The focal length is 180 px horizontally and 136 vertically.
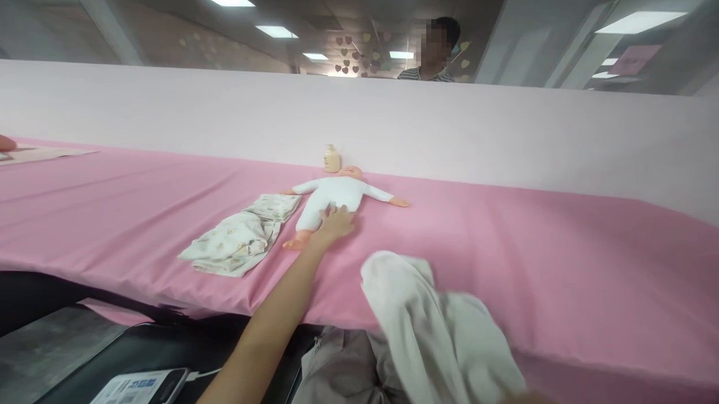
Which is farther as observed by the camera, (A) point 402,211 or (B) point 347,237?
(A) point 402,211

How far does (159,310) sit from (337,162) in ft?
3.00

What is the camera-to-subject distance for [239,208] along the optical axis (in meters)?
0.59

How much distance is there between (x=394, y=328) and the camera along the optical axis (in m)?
0.24

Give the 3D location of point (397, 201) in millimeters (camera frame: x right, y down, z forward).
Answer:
(139, -4, 633)

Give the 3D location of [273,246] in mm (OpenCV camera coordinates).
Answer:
(-192, 133, 415)

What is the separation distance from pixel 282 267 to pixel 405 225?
0.35 metres

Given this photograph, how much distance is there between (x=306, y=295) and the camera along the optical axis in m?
0.30

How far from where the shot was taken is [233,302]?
0.32 metres

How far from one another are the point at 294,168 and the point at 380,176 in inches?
18.06

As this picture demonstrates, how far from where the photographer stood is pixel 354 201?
557 mm

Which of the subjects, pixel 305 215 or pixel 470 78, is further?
pixel 470 78

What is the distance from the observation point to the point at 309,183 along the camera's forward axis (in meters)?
0.68

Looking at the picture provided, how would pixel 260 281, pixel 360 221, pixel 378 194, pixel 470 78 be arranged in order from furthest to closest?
pixel 470 78, pixel 378 194, pixel 360 221, pixel 260 281

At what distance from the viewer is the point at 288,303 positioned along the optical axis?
0.27m

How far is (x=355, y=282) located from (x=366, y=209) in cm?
31.4

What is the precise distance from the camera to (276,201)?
1.951ft

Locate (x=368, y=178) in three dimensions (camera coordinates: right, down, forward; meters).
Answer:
(0.050, -0.160, 0.910)

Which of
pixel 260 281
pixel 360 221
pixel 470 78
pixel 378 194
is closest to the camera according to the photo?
pixel 260 281

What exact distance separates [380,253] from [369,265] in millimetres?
52

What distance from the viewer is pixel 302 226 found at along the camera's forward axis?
459 millimetres

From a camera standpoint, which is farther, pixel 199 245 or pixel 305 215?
pixel 305 215

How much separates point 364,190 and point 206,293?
501mm
